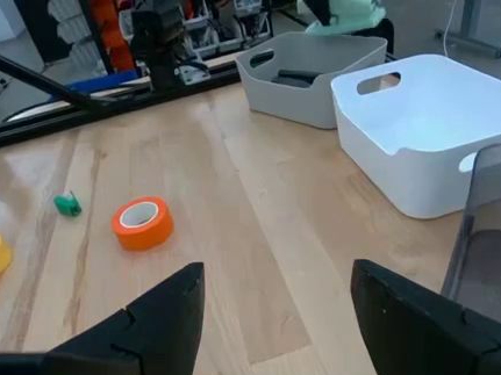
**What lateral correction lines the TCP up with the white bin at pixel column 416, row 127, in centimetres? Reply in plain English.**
The lateral offset of the white bin at pixel column 416, row 127 from the gripper fingertips is 21.2 cm to the right.

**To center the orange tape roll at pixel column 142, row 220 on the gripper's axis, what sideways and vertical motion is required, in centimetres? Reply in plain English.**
The in-plane displacement from the gripper axis to the orange tape roll at pixel column 142, row 220 amounts to 11.7 cm to the left and 9.8 cm down.

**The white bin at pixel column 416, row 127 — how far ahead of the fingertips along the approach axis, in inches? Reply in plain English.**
The white bin at pixel column 416, row 127 lies ahead of the gripper tips, along the gripper axis, by 15.1 in.

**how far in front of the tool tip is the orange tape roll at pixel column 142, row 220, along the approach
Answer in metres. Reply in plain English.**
The remaining forward travel before the fingers are even with the orange tape roll at pixel column 142, row 220 is 0.283 m.

